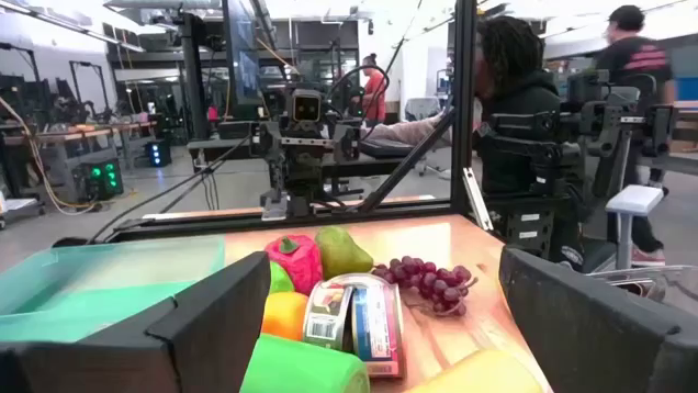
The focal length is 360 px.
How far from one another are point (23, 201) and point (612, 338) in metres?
5.200

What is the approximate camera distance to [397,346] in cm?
31.3

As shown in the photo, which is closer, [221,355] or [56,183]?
[221,355]

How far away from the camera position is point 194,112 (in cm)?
119.0

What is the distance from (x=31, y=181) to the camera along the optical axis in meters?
4.023

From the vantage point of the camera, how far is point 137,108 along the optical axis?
513.4 cm

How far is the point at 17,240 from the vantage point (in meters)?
3.155

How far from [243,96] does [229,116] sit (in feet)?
0.363

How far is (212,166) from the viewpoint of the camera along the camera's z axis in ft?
4.022

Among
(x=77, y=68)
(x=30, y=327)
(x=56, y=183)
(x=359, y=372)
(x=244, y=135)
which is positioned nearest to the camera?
(x=359, y=372)

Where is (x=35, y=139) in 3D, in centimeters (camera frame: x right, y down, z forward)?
(-343.6, -62.0, 389.9)

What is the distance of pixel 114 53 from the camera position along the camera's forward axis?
16.321 ft

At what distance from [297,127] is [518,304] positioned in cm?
54.7

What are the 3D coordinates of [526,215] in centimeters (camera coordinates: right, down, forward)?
(42.2, 4.6, 84.0)

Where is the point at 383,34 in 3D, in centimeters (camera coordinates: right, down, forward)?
(50.5, -235.8, 518.9)

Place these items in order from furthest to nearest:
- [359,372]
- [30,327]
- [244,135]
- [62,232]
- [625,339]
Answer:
1. [62,232]
2. [244,135]
3. [30,327]
4. [359,372]
5. [625,339]

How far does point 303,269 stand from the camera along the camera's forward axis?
18.03 inches

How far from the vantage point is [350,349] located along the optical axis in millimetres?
328

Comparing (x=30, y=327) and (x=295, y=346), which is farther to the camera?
(x=30, y=327)

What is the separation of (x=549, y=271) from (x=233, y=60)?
1188 mm

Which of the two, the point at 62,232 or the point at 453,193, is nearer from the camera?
the point at 453,193

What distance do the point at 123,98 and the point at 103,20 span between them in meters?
1.010

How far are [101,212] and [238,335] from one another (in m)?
4.643
